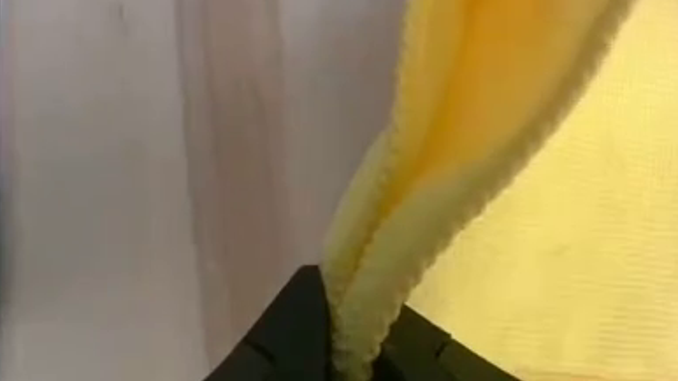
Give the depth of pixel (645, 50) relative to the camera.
Pixel (645, 50) appears at a camera distance of 16.4 cm.
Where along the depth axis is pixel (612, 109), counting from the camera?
The distance between the lens and pixel (612, 109) is 16.2 cm.
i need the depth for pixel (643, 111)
From where the picture was taken, pixel (643, 111) is about 16.1 cm away.
